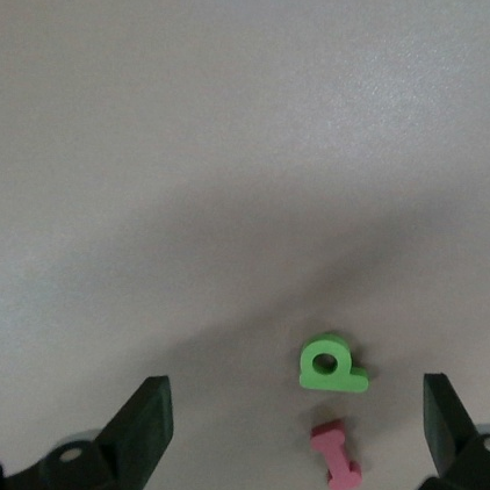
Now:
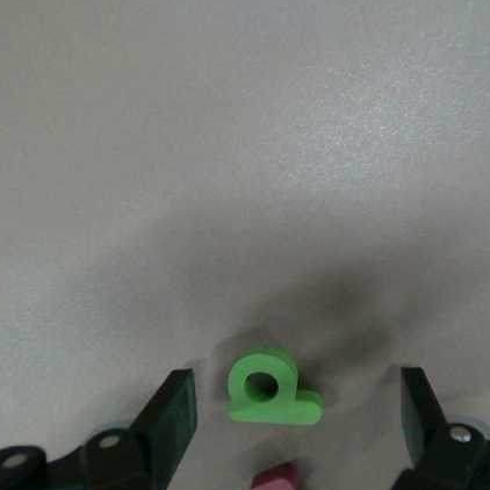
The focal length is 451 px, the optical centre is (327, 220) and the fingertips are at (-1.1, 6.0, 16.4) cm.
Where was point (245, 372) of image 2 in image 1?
[314, 352]
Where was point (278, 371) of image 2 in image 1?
[338, 352]
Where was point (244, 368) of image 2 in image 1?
[313, 350]
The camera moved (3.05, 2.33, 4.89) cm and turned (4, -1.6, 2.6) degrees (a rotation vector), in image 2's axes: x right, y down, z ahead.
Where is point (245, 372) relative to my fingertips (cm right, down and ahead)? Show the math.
Same point in image 1: (314, 352)
Lens distortion: small
Without the rotation = (314, 352) rotated by (-4, 1.6, -2.6) degrees = (333, 387)
Disparity in x = 333 - 245 = 88 px
Pixels from centre = 333 - 327 = 6 px
Depth = (focal length * move right - pixels from centre * move ahead) / disparity = (451 * 3.05 - 6 * 4.89) / 88 = (1375.55 - 29.34) / 88 = 1346.21 / 88 = 15.3 cm
Right of the camera = (x - centre x) * depth / focal length = (245 - 327) * 15.3 / 451 = -2.8 cm
Down from the camera = (y - centre y) * depth / focal length = (372 - 220) * 15.3 / 451 = 5.2 cm
From the fingertips = (right, down, depth) - fingertips = (-2.8, 5.2, 15.3) - (-1.1, 6.0, 16.4) = (-1.7, -0.8, -1.1) cm
Would closing now pinch that exact spot? yes
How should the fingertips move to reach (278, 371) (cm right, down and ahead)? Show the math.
Same point in image 1: (338, 352)
Lens distortion: small
Without the rotation = (338, 352) rotated by (-4, 1.6, -2.6) degrees = (358, 386)
Disparity in x = 358 - 278 = 80 px
Pixels from centre = 358 - 327 = 31 px
Depth = (focal length * move right - pixels from centre * move ahead) / disparity = (451 * 3.05 - 31 * 4.89) / 80 = (1375.55 - 151.59) / 80 = 1223.96 / 80 = 15.3 cm
Right of the camera = (x - centre x) * depth / focal length = (278 - 327) * 15.3 / 451 = -1.7 cm
Down from the camera = (y - centre y) * depth / focal length = (371 - 220) * 15.3 / 451 = 5.1 cm
From the fingertips = (right, down, depth) - fingertips = (-1.7, 5.1, 15.3) - (-1.1, 6.0, 16.4) = (-0.6, -0.9, -1.1) cm
Would closing now pinch that exact spot? yes
